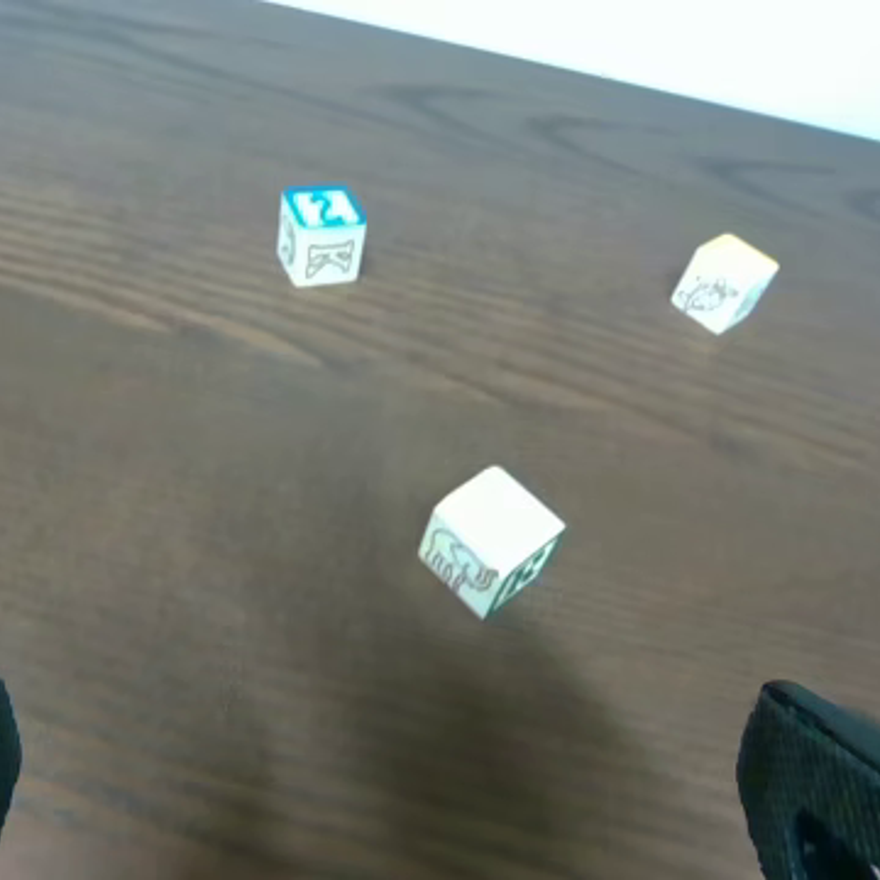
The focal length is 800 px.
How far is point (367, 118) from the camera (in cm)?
45.4
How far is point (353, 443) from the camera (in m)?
0.291
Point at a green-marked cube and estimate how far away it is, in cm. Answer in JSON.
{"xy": [495, 539], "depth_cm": 23.5}
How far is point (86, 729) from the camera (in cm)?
21.0
